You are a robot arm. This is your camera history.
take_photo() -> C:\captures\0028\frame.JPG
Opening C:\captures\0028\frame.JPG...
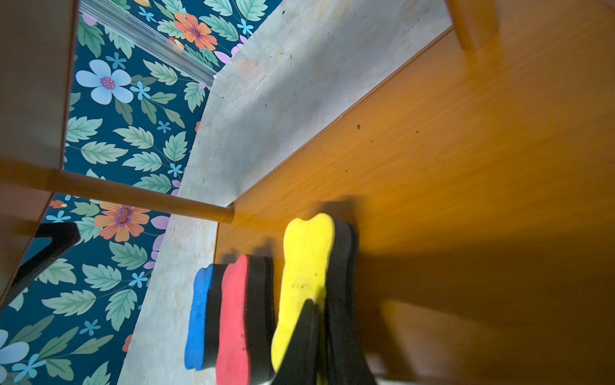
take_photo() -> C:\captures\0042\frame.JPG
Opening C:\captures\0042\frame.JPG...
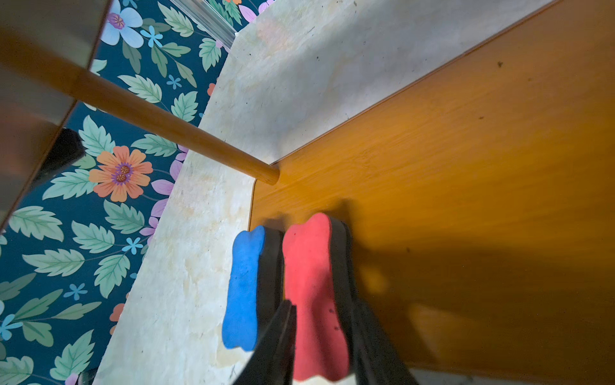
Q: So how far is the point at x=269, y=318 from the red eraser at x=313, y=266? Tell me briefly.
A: About 4.5 centimetres, straight-line.
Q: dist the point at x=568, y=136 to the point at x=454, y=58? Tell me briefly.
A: About 7.3 centimetres, straight-line.
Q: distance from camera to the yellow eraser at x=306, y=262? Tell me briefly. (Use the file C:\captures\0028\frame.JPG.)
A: Close to 9.9 centimetres.
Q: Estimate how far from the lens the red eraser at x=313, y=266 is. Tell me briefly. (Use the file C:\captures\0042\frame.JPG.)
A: The red eraser at x=313, y=266 sits about 11.0 centimetres away.
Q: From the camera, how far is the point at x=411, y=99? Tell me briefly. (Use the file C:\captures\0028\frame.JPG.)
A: Depth: 11.5 centimetres.
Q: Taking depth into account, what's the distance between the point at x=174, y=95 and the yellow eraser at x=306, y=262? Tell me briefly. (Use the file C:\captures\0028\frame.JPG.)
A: My estimate is 65.5 centimetres.
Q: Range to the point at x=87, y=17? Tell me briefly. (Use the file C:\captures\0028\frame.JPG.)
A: 46.2 centimetres, roughly.
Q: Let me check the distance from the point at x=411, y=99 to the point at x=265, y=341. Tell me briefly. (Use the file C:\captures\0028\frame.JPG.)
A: I'd say 15.3 centimetres.
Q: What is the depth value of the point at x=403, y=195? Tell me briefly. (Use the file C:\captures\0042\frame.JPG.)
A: About 11.4 centimetres from the camera.
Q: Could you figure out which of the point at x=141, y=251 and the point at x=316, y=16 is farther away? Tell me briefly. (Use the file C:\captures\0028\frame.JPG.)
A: That's the point at x=141, y=251.
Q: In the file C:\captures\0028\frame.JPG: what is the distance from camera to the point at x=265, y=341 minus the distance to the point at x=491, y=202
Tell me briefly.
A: 4.9 centimetres more distance.
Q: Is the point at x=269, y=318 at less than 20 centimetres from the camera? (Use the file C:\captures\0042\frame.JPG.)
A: yes
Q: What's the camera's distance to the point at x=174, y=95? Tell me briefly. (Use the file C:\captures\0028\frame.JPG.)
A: Around 57.0 centimetres.
